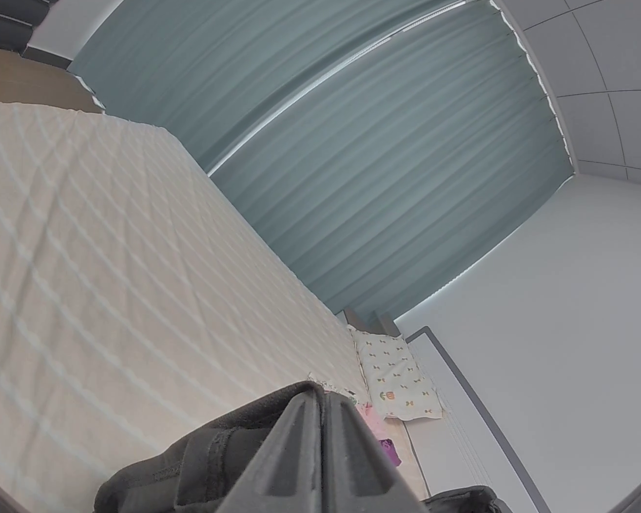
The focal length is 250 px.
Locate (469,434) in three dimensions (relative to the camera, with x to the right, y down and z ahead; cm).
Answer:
(72.5, 85.6, 94.4)

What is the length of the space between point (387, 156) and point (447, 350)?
1332mm

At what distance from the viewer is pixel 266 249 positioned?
1349 millimetres

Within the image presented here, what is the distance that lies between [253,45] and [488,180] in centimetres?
191.3

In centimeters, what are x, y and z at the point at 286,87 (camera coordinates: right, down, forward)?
(-21.1, -106.8, 142.1)

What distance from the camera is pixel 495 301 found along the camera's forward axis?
58.17 inches

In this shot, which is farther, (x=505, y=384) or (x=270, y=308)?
(x=505, y=384)

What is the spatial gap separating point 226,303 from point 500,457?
130.0 centimetres

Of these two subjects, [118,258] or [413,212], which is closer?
[118,258]

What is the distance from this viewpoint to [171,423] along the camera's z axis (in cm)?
32.9

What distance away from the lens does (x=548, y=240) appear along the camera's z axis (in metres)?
1.494

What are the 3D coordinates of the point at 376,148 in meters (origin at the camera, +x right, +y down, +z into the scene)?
(0.371, -0.716, 1.593)

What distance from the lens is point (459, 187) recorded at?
1706 millimetres

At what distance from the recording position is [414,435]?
44.30 inches

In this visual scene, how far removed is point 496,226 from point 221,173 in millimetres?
2142

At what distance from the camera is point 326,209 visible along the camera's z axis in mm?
1714

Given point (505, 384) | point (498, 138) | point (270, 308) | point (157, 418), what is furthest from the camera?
point (498, 138)

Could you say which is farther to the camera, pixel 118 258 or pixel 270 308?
pixel 270 308

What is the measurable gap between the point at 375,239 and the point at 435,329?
2.566 feet

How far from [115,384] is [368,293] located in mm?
1818

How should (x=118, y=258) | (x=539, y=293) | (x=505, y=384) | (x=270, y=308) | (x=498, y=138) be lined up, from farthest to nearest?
1. (x=498, y=138)
2. (x=539, y=293)
3. (x=505, y=384)
4. (x=270, y=308)
5. (x=118, y=258)

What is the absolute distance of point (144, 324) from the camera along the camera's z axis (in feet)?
1.363

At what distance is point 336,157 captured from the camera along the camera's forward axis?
160.0 cm
